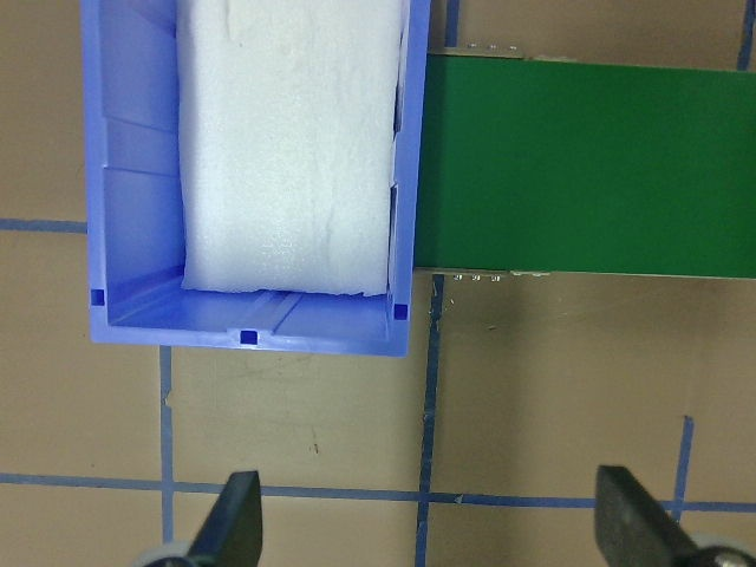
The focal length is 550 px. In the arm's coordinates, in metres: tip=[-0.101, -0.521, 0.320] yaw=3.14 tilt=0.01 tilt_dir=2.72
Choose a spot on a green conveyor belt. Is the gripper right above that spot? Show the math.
Green conveyor belt: at (562, 165)
Where the gripper would land: (399, 341)
Error right in the picture: about 0.122 m
Error up in the picture: about 0.112 m
Picture right, in the arm's axes = (cos(yaw), sin(yaw)) = (cos(3.14), sin(3.14)) = (-1.000, 0.002)
Picture up, in the arm's axes = (-sin(yaw), cos(yaw)) = (-0.002, -1.000)
Move = error right * picture right + error up * picture up = 0.122 * (-1.000, 0.002) + 0.112 * (-0.002, -1.000) = (-0.122, -0.112) m
Goal = tip + move = (-0.101, -0.521) + (-0.122, -0.112) = (-0.223, -0.633) m
Distance to move = sqrt((-0.122)^2 + (-0.112)^2) = 0.166 m
Lined up (within 0.02 m)? 0.166 >= 0.02, so no
